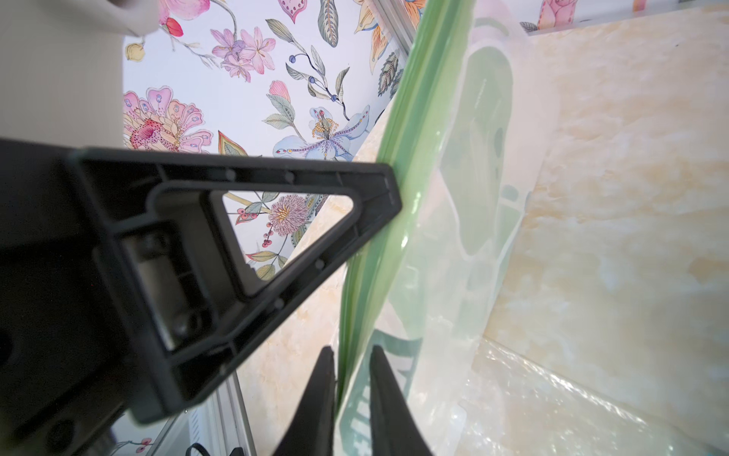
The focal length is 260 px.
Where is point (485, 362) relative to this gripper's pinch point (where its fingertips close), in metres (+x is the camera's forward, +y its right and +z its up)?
(0.148, 0.123, -0.077)

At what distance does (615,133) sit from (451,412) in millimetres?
306

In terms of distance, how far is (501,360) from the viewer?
0.236 meters

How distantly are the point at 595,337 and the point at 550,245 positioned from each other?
0.080m

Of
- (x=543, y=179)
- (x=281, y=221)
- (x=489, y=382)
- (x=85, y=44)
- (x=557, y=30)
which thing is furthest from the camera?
(x=281, y=221)

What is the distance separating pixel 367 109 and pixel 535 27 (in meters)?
0.319

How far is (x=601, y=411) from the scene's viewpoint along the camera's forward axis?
0.187 meters

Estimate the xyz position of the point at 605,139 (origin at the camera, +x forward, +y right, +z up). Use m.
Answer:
(0.262, 0.258, 0.076)

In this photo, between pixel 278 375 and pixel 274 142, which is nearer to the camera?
pixel 278 375

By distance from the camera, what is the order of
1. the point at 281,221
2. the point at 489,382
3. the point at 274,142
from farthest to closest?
the point at 281,221 → the point at 274,142 → the point at 489,382

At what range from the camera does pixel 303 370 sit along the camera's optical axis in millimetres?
378

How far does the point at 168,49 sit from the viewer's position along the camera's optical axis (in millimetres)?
371

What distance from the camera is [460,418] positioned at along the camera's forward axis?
0.236 metres

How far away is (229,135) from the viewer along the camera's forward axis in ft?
1.494

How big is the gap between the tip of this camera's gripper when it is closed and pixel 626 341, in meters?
0.231

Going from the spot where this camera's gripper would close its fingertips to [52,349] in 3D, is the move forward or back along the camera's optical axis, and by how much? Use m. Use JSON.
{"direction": "back", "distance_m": 0.045}

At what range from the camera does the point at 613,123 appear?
264mm

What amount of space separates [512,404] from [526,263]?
0.392 ft

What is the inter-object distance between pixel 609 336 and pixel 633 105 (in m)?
0.220

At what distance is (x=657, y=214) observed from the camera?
0.214 metres

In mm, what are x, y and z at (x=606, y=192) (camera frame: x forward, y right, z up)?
(242, 239, 23)

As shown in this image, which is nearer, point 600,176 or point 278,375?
point 600,176

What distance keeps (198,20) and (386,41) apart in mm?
353

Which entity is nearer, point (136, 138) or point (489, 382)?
point (489, 382)

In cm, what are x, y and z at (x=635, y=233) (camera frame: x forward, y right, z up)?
(21.7, 23.9, -1.2)

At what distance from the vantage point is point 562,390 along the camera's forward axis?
0.668 feet

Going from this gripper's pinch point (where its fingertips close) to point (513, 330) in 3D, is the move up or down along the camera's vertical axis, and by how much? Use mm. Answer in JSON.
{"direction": "down", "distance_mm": 47}
